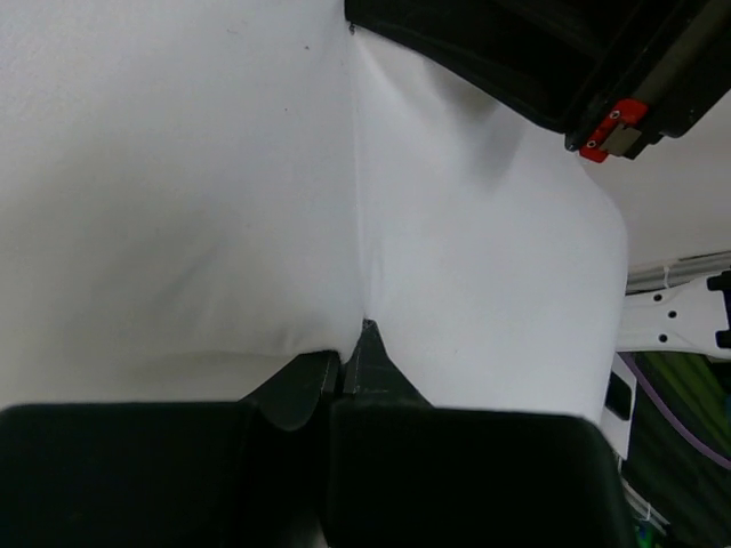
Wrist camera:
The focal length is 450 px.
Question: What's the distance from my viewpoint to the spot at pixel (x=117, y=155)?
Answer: It's roughly 5.5 inches from the lens.

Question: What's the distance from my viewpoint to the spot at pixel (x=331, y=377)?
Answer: It's roughly 3.7 inches from the lens.

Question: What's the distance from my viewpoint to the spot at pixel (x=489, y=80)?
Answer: It's roughly 5.4 inches from the lens.

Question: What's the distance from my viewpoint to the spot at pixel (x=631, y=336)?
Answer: It's roughly 15.8 inches from the lens.

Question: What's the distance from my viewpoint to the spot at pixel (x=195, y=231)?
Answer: It's roughly 6.0 inches from the lens.

